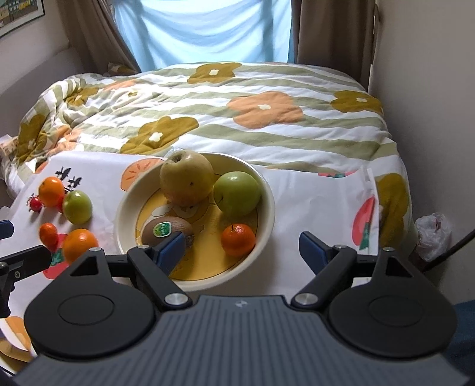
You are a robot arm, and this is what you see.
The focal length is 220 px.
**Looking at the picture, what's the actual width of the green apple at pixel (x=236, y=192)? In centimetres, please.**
5.4 cm

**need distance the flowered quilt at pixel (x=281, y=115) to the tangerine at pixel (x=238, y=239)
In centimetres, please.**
63.2 cm

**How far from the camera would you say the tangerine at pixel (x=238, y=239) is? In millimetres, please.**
224 mm

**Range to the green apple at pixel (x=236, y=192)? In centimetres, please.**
24.8 cm

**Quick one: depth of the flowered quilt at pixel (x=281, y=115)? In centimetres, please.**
75.9 cm

